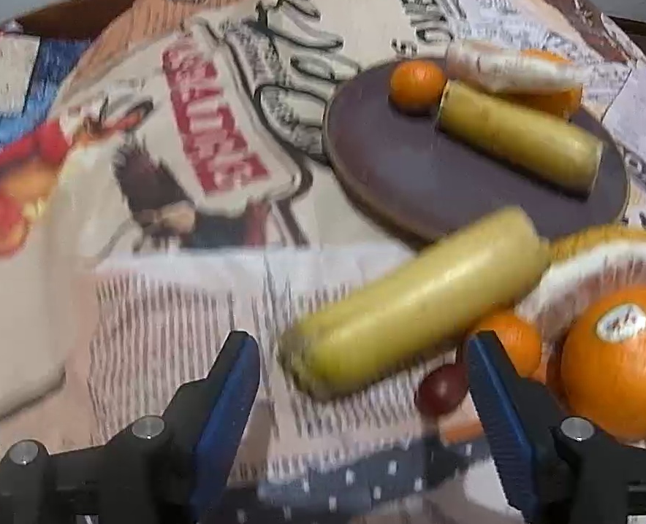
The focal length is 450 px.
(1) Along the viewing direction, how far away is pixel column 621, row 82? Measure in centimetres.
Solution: ~32.7 centimetres
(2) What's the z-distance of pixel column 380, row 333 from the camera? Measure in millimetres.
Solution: ~158 millimetres
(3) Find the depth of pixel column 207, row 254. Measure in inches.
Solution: ~7.9 inches
